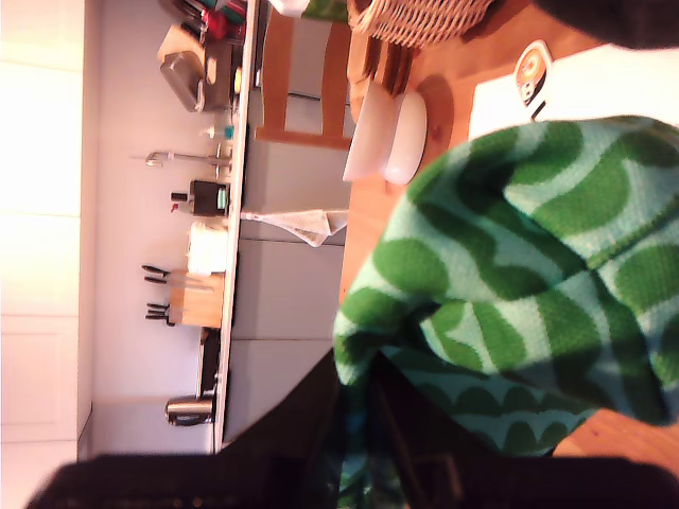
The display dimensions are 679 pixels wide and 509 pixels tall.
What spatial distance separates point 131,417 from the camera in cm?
245.8

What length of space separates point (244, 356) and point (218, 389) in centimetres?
21.0

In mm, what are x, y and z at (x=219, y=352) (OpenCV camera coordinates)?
(-622, 465, 2344)

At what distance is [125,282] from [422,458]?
2.54 metres

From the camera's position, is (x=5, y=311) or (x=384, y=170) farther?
(x=5, y=311)

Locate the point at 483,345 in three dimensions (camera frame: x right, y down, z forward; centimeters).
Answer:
(2.6, 1.7, 9.3)

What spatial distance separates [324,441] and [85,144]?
2294 millimetres

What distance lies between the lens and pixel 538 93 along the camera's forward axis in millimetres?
397

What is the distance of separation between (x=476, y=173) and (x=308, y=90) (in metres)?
1.93

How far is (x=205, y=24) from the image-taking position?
6.569 feet

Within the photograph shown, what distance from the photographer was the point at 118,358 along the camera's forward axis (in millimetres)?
2404

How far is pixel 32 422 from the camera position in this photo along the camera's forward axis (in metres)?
2.13

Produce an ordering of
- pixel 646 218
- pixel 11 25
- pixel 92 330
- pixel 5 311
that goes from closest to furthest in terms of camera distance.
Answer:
pixel 646 218 → pixel 11 25 → pixel 5 311 → pixel 92 330

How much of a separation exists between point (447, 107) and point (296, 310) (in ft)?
5.43

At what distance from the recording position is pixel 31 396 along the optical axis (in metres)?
2.11

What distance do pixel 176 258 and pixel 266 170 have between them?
2.498 feet

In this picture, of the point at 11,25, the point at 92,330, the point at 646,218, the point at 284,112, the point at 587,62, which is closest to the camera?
the point at 646,218

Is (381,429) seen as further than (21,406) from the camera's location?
No

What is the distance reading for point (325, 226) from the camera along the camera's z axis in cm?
201.6

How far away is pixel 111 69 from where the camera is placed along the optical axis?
85.32 inches

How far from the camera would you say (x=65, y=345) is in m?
2.12

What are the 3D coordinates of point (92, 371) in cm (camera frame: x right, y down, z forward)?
(-124.9, 56.3, 237.6)
